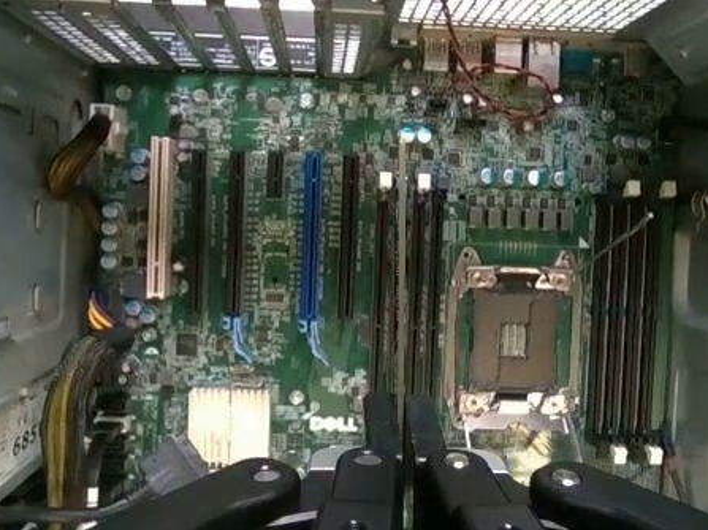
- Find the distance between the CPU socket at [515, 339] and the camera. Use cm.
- Approximately 35.6 cm.
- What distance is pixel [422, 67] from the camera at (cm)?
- Approximately 34.0 cm.
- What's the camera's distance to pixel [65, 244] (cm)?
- Approximately 31.6 cm.
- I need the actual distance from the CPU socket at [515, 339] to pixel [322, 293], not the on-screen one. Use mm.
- Approximately 113 mm.
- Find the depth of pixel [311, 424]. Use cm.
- Approximately 35.3 cm.
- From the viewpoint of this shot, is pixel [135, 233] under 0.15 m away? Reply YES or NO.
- NO.
